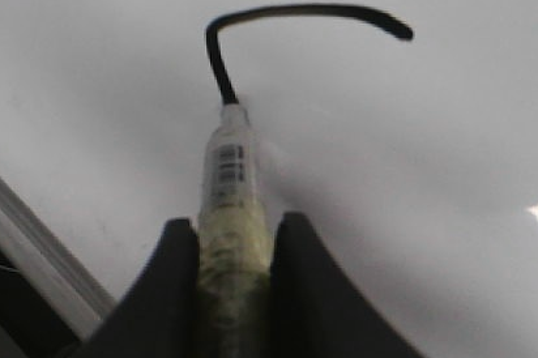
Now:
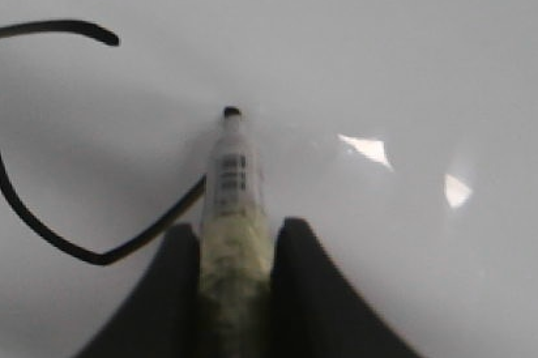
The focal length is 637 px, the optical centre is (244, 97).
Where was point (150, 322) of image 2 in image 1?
on the gripper
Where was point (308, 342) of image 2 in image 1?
on the gripper
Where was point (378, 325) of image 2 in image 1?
on the gripper
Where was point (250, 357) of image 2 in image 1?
on the gripper
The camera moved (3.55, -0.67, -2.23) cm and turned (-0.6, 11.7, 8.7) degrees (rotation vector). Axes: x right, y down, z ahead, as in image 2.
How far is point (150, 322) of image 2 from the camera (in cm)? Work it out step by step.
Match in image 1: it moves with the camera, so can't triangulate
Estimated depth ≈ 8.2 cm
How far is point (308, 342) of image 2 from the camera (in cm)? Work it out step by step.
Match in image 1: it moves with the camera, so can't triangulate
Estimated depth ≈ 8.0 cm
